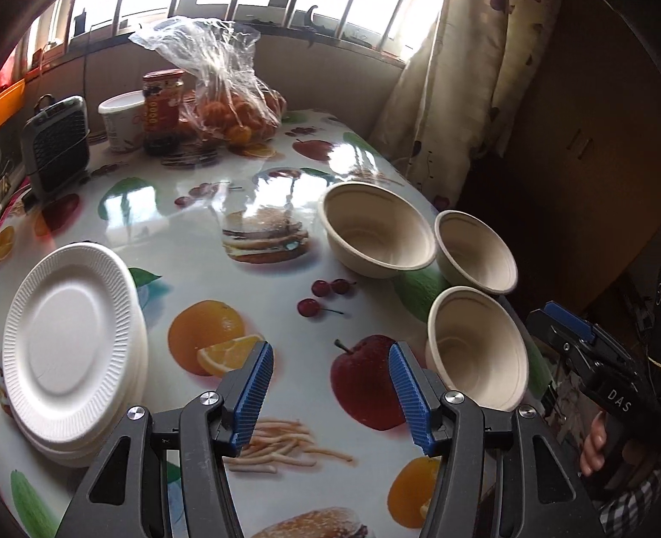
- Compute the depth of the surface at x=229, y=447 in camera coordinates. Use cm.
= 5.9
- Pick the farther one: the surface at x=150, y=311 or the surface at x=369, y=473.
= surface at x=150, y=311
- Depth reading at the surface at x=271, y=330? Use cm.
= 20.3
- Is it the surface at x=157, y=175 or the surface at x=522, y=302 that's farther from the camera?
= surface at x=522, y=302
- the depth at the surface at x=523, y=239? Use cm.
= 77.3
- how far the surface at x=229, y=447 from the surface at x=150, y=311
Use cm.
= 17.0
